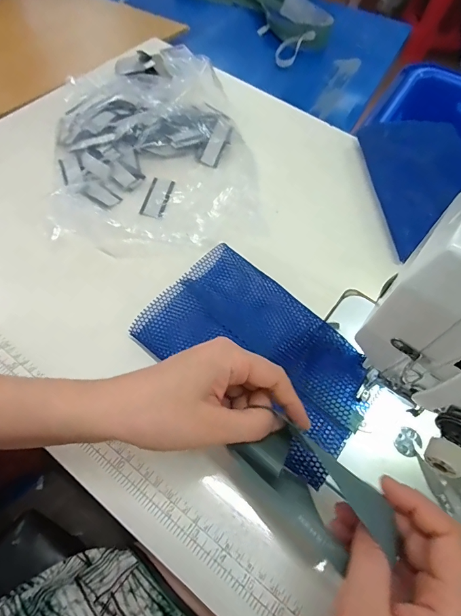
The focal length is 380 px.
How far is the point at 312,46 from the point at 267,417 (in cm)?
79.9

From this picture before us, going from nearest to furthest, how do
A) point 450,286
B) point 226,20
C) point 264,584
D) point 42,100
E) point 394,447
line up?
point 450,286 → point 264,584 → point 394,447 → point 42,100 → point 226,20

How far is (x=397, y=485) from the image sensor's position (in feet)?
0.78

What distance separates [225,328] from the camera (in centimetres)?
37.3

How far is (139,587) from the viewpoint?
34.5 centimetres

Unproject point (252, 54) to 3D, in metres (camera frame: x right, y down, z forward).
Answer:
(0.041, -0.486, 0.729)

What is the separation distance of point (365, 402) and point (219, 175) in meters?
0.29

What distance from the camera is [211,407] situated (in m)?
0.24

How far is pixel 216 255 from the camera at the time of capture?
375mm

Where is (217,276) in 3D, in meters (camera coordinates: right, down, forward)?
(-0.013, -0.031, 0.372)

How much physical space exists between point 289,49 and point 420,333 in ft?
2.43

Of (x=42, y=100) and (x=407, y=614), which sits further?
(x=42, y=100)

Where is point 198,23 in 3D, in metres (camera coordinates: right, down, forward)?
(-0.070, -0.608, 0.810)

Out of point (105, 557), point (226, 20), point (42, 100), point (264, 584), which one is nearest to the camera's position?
point (264, 584)

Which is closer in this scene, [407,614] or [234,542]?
[407,614]

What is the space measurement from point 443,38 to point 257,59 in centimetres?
155.0

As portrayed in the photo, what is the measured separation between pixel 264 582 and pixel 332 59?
2.801 ft

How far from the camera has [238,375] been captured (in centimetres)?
24.7

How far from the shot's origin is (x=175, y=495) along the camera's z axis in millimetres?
297

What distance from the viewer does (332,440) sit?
1.062ft

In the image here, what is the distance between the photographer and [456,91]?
85.6 centimetres

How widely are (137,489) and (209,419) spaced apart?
0.376 feet

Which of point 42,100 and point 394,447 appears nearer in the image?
point 394,447
